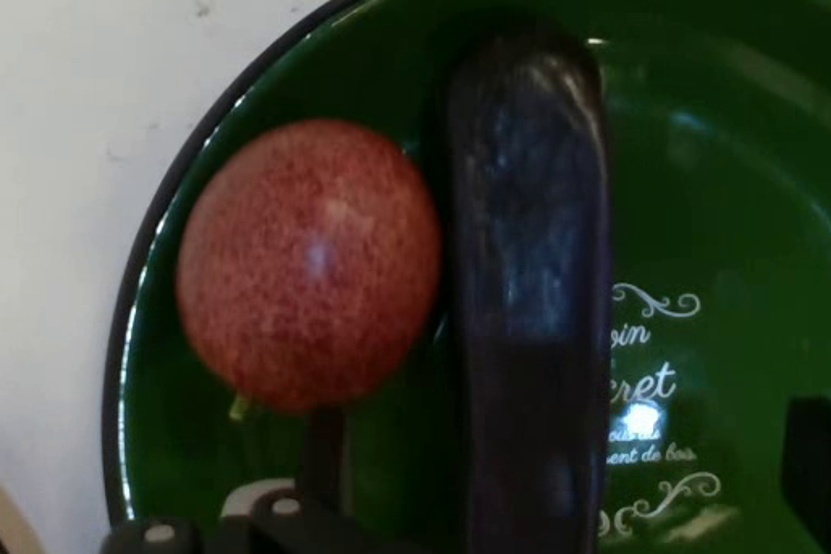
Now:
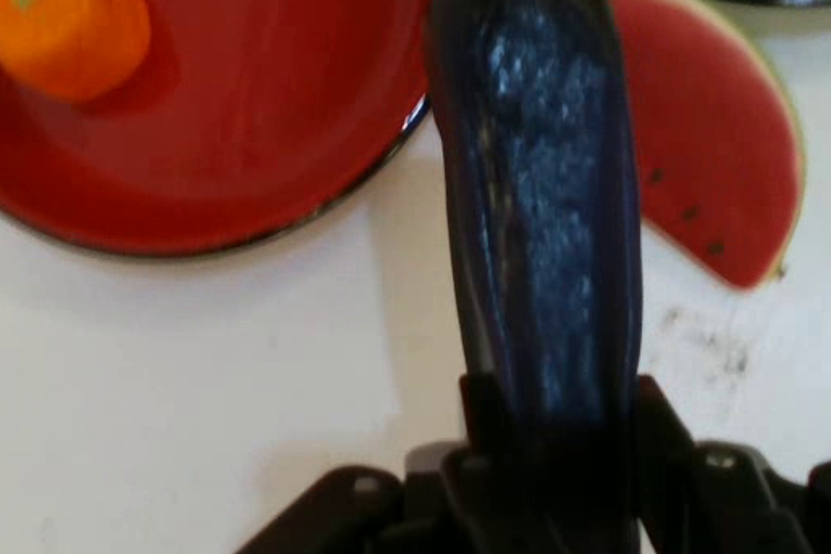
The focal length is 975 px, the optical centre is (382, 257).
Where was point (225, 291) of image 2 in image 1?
out of view
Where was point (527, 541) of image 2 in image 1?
on the gripper
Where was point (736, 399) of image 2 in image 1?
out of view
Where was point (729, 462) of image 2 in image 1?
on the gripper
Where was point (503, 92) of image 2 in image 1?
moved
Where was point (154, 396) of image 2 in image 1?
out of view
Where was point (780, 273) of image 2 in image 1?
out of view
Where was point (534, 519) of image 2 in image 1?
on the gripper
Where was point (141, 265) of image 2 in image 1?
out of view
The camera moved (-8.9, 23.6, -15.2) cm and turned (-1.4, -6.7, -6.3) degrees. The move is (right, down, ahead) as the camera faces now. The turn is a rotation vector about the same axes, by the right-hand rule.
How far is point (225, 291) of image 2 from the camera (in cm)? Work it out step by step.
Match in image 1: out of view, so can't triangulate
Depth by eye ≈ 40.5 cm
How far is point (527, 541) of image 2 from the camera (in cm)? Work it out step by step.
Match in image 1: it moves with the camera, so can't triangulate
Depth by eye ≈ 11.0 cm
